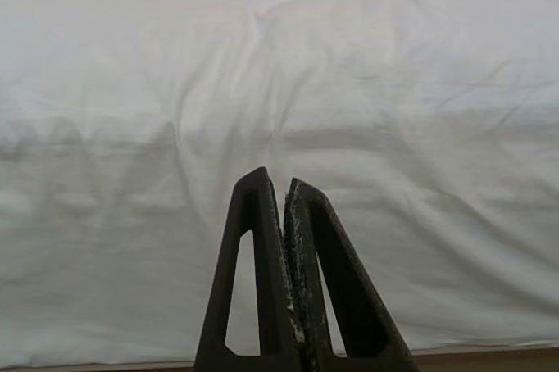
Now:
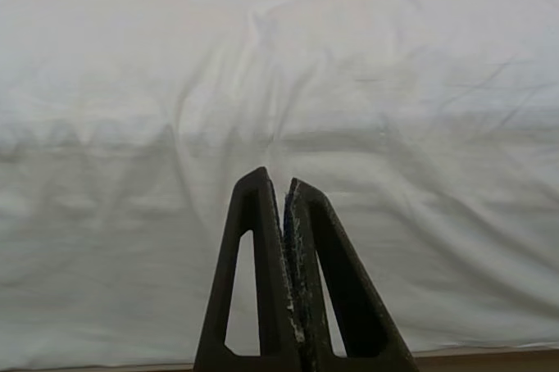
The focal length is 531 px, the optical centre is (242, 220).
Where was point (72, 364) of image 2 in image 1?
[73, 361]
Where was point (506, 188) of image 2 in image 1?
[506, 186]
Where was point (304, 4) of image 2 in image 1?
[305, 2]
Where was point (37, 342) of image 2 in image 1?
[38, 340]
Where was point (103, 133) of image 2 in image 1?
[104, 131]
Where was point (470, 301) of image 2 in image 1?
[471, 299]
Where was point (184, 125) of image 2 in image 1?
[185, 123]
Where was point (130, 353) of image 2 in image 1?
[131, 351]
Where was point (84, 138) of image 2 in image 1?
[86, 136]
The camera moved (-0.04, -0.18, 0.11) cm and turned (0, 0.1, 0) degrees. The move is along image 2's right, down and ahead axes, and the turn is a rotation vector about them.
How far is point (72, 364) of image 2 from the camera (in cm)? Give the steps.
Same point in image 1: (73, 361)
Lens distortion: small
Corrected for the turn = (73, 361) rotated by (0, -0.1, 0) degrees = (72, 361)
Parallax in y = 361 - 364 = -3 px, too small to triangulate
Depth ≈ 46.8 cm
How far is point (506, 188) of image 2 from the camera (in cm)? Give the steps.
Same point in image 1: (506, 186)
Lens distortion: small
Corrected for the turn = (506, 186) rotated by (0, -0.1, 0) degrees = (505, 186)
Parallax in y = 186 - 188 = -2 px, too small to triangulate
Depth ≈ 37.3 cm
